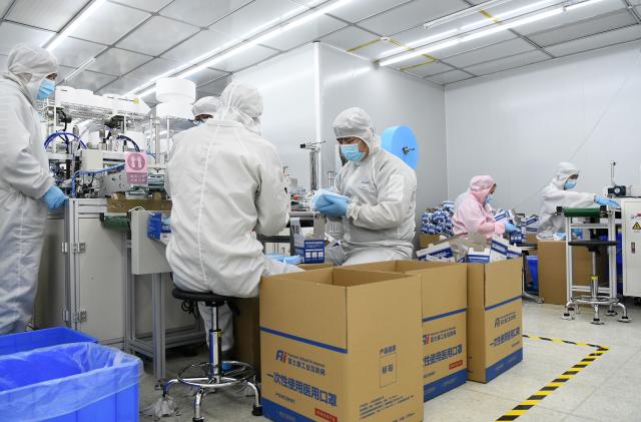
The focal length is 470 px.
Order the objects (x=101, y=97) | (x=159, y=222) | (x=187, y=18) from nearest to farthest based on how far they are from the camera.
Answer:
(x=159, y=222) → (x=101, y=97) → (x=187, y=18)

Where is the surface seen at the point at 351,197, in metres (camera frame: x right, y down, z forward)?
(0.17, -0.07, 2.58)

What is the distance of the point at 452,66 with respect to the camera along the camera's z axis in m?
6.14

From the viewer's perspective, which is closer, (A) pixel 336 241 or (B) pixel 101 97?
(A) pixel 336 241

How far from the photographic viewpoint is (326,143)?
5.30 meters

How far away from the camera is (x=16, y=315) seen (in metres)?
2.15

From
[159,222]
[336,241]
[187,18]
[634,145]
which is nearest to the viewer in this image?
[159,222]

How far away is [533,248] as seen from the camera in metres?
4.90

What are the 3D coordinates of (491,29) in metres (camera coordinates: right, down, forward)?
(1.80, -1.91, 4.90)

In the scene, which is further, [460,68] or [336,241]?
[460,68]

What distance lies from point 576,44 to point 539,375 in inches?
182

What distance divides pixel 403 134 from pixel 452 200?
6.77 ft

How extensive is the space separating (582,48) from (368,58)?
255cm

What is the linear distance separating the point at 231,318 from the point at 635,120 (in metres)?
5.32

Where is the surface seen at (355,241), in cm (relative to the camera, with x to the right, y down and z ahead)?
(19, 16, 254)

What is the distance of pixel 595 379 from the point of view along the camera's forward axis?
7.09 ft

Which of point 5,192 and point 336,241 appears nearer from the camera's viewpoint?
point 5,192

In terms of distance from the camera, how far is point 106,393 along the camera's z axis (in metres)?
1.18

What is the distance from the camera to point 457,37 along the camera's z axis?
5.11 metres

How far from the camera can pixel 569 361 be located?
2443mm

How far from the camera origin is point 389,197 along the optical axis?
237 cm

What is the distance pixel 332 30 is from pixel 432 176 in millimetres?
2714

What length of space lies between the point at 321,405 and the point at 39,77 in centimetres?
213
